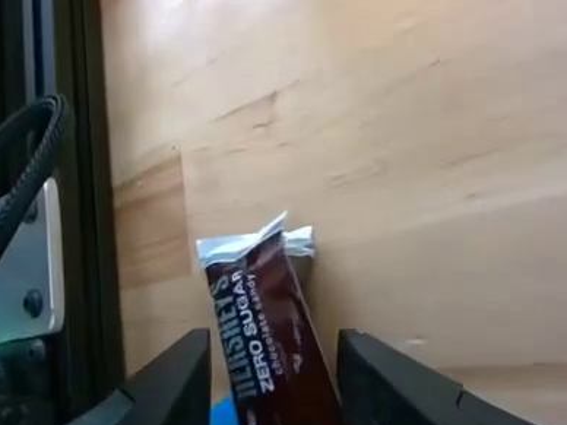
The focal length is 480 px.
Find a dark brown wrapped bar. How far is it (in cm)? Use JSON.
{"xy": [265, 351], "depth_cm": 11.0}
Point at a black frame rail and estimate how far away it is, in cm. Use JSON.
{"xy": [78, 219], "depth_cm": 15.3}
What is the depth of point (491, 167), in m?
0.092
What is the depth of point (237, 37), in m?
0.134
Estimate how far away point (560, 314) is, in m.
0.084
